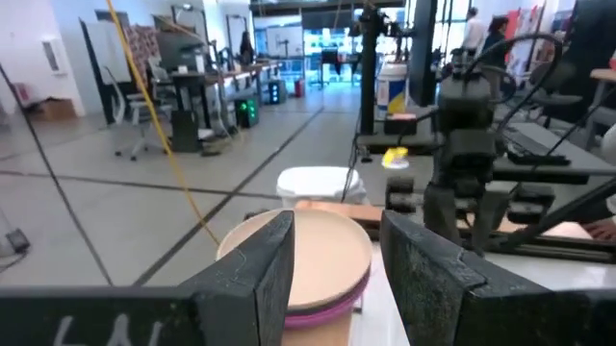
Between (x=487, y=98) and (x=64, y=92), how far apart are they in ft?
22.488

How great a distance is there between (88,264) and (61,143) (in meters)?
3.573

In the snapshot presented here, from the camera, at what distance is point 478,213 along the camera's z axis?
1.143 feet

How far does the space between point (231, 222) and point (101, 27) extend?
427.1 centimetres

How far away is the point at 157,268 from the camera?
1.950 metres

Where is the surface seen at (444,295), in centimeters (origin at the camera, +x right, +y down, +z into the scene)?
(2.8, 2.5, 6.5)

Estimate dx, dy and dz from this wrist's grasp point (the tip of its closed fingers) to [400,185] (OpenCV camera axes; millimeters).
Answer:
(104, -6, 282)

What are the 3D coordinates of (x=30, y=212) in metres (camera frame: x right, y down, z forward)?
(-2.437, 0.324, 2.678)

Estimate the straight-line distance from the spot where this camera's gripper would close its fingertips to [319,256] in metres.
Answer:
0.311

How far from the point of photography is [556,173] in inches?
36.76

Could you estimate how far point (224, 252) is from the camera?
405 millimetres

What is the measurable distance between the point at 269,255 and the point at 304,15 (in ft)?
20.338

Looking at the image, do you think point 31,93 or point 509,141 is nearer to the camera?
point 509,141

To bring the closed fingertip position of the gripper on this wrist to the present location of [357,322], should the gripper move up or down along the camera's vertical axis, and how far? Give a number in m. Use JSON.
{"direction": "down", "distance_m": 0.236}

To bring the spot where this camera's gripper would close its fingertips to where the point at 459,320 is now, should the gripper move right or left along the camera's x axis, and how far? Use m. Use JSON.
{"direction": "right", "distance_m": 0.019}

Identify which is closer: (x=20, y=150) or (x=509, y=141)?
(x=509, y=141)

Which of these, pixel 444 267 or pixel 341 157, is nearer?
pixel 444 267

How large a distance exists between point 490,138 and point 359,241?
0.197 meters

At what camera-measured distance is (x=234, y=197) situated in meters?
2.803

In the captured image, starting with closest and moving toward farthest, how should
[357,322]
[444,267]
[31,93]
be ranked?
1. [444,267]
2. [357,322]
3. [31,93]

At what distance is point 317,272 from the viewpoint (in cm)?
37.4

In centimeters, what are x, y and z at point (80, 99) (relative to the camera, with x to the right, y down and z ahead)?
(-403.1, -133.8, 539.6)

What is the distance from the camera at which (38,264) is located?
2.026 metres

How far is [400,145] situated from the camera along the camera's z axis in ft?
3.337

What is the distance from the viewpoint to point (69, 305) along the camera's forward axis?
0.113 ft

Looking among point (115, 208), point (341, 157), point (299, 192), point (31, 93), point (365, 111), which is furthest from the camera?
point (31, 93)

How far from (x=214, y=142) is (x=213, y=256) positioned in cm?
238.6
